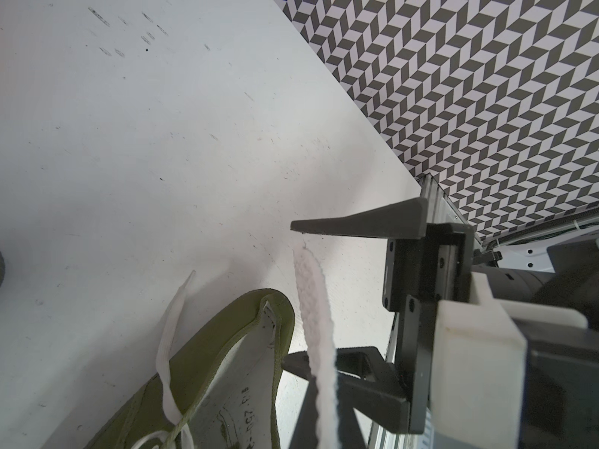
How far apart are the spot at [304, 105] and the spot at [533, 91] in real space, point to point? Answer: That's roughly 41.9cm.
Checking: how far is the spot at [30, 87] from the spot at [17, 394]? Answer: Around 24.0cm, point to point.
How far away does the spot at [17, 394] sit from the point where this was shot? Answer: It's about 17.8cm away.
